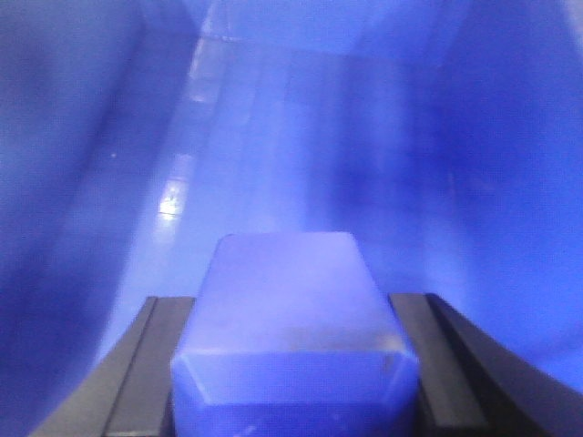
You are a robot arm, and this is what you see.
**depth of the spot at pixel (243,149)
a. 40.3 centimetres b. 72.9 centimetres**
a

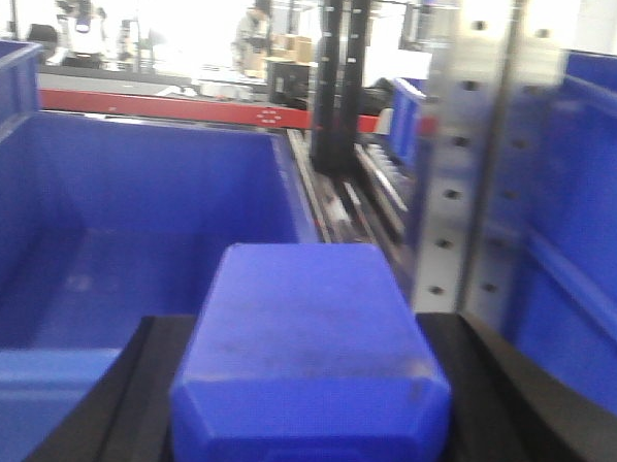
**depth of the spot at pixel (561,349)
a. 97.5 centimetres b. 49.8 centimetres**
b

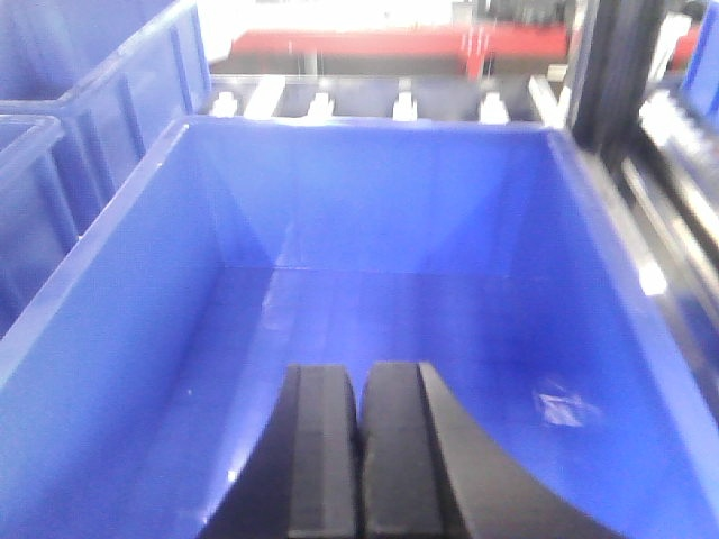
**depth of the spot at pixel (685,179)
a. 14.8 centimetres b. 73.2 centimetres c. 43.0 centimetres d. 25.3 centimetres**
b

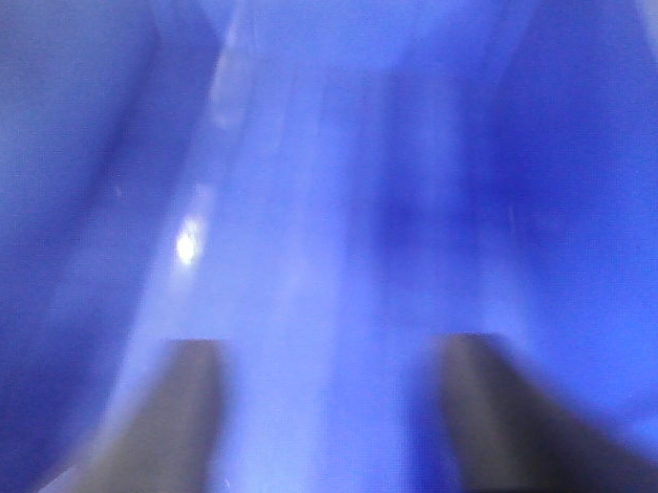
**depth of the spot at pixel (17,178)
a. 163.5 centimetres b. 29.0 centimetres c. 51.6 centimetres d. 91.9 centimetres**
b

